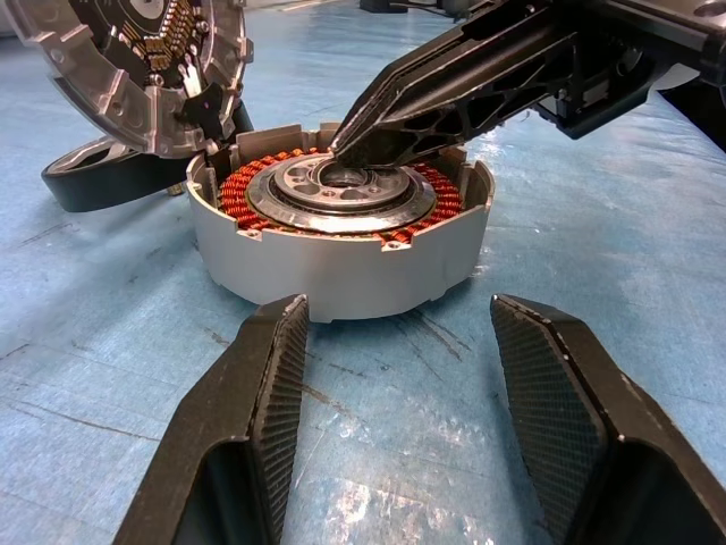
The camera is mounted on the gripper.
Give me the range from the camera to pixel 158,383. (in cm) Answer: 11.1
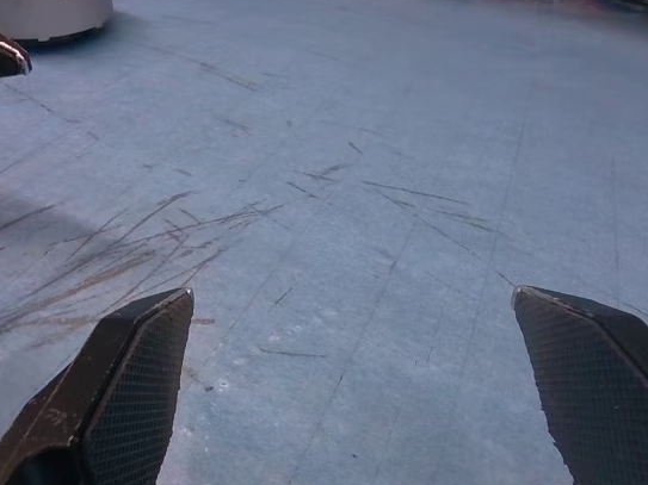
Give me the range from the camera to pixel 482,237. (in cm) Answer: 19.6
